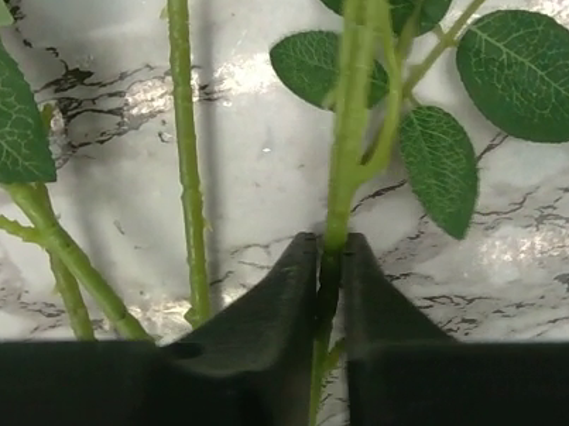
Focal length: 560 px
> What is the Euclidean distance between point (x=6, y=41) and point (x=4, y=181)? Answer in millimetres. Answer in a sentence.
From point (x=6, y=41) to point (x=4, y=181) it is 42 millimeters.
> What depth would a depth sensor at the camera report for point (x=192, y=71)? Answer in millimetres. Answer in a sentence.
Looking through the camera, point (x=192, y=71) is about 147 millimeters away.
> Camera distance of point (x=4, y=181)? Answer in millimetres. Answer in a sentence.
In this image, the depth of point (x=4, y=181) is roughly 137 millimeters.
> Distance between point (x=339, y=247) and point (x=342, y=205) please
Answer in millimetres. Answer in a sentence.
The distance separating point (x=339, y=247) and point (x=342, y=205) is roughly 11 millimeters.
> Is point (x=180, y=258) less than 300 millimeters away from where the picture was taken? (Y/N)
Y.
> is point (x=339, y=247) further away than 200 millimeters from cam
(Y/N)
N.
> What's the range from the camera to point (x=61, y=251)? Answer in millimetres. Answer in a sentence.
Along the camera's viewing axis, point (x=61, y=251) is 149 millimeters out.
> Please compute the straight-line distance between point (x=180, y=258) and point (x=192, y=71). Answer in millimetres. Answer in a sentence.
The real-world distance between point (x=180, y=258) and point (x=192, y=71) is approximately 52 millimeters.
